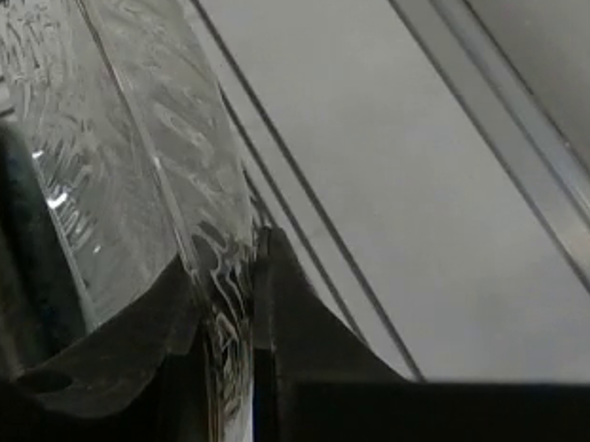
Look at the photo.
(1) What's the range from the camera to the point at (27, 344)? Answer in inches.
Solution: 13 inches
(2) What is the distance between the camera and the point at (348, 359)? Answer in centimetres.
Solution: 8 centimetres
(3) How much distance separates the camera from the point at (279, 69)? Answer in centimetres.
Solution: 49 centimetres
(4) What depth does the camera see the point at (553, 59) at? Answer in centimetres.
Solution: 49 centimetres
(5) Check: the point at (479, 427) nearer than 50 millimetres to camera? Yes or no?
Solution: yes
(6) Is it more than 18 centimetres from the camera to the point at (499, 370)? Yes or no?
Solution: yes
